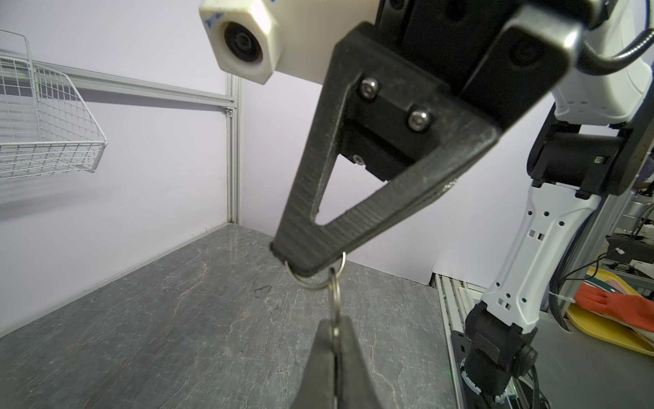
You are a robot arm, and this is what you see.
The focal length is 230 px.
[request] Quick one: how much further out is the spot at x=220, y=122 than the spot at x=109, y=216? Use centimeters. Leave out the unit.
[reply] 24.0
[request] What's the depth of the spot at x=577, y=214 in this frame? Use centimeters. Leave out the unit.
[reply] 28.6
[request] Find the depth of the spot at x=597, y=393. Use centimeters. Leave out the unit.
[reply] 41.4
